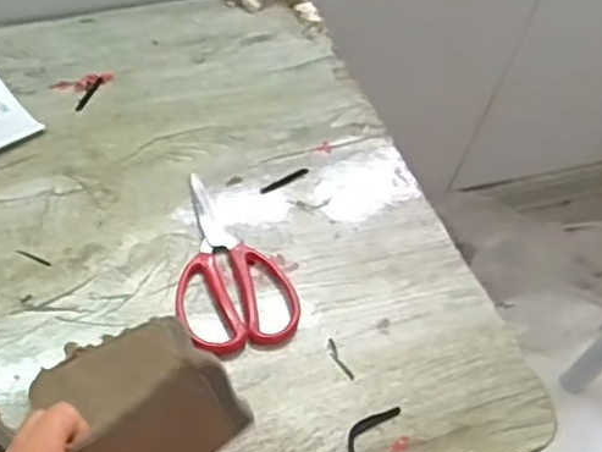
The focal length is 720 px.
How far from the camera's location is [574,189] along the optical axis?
1.563 m

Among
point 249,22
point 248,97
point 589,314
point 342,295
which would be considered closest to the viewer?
point 342,295

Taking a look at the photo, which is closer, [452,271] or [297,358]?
[297,358]

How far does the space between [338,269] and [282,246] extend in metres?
0.054

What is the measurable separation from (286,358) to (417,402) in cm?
10.6

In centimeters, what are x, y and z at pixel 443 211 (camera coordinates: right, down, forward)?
(26.6, -2.1, 143.0)

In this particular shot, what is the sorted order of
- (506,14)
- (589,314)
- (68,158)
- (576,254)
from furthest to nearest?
(576,254) → (589,314) → (506,14) → (68,158)

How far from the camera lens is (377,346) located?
23.09 inches

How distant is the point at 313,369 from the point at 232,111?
1.014ft

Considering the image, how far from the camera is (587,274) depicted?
1432 millimetres

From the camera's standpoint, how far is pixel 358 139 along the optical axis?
2.470 ft

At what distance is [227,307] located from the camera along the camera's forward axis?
1.916 ft

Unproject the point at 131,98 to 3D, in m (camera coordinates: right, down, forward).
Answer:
(-0.176, -0.130, 0.742)

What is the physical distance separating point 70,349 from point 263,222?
8.45 inches

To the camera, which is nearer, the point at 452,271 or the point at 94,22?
the point at 452,271

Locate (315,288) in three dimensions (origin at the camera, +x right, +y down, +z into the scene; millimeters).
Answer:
(11, 55, 615)

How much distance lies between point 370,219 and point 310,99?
0.171 m

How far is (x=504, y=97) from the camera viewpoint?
1266 millimetres

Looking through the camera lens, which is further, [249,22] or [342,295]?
[249,22]

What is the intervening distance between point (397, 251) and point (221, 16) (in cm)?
37.6

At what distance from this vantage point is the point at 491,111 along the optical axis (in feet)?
4.218

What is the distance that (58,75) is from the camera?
753 millimetres

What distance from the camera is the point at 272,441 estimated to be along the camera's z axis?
0.517m
